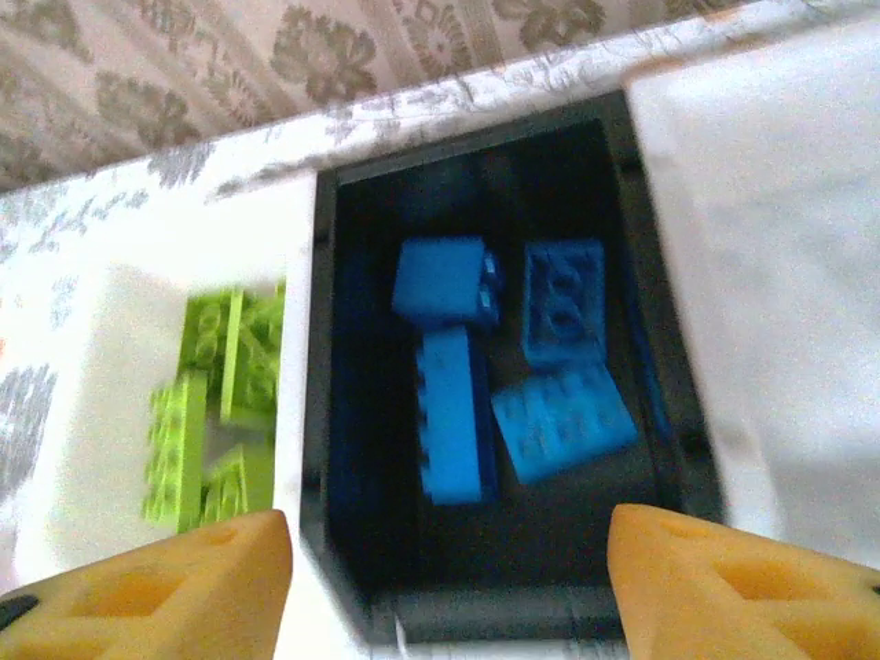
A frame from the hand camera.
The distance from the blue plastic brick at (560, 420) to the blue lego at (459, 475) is 4.4 cm.
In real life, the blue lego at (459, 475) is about 6.8 cm long.
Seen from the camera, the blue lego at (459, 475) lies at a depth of 20.0 cm.
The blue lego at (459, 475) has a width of 2.7 cm.
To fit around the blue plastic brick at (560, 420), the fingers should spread 4.7 cm.
